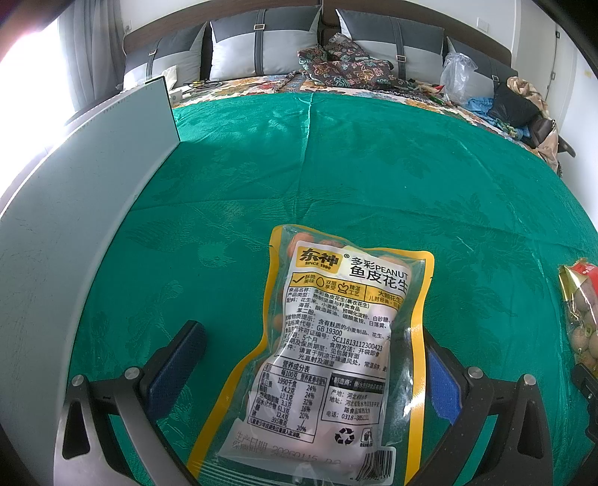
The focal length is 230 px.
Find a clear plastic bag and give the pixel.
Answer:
(456,79)

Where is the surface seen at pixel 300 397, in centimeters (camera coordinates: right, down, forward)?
(0.0, 5.1, 7.2)

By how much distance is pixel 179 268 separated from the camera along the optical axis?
0.14 metres

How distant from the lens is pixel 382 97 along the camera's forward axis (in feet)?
2.03

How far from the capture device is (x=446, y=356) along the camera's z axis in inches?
3.03

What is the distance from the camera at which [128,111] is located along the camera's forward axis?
145 mm

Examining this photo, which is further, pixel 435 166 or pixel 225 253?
pixel 435 166

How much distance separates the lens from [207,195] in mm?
179

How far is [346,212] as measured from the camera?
0.538 ft

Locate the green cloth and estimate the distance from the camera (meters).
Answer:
(336, 168), 0.199 meters

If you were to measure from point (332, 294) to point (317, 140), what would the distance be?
0.660ft

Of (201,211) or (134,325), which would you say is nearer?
(134,325)

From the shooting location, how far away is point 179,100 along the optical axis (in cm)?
67.9

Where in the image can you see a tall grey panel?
[75, 209]

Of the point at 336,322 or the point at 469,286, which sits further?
the point at 469,286

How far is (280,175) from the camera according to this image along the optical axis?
0.19 metres

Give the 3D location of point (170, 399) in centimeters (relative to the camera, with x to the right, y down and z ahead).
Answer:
(-5.2, 5.6, 6.7)

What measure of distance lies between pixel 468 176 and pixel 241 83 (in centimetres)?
97.8

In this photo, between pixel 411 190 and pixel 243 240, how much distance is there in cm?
14.8

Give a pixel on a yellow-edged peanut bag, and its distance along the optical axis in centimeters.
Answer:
(336, 337), 8.8 centimeters

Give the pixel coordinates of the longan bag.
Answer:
(581,314)

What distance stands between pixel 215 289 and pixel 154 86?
246 mm
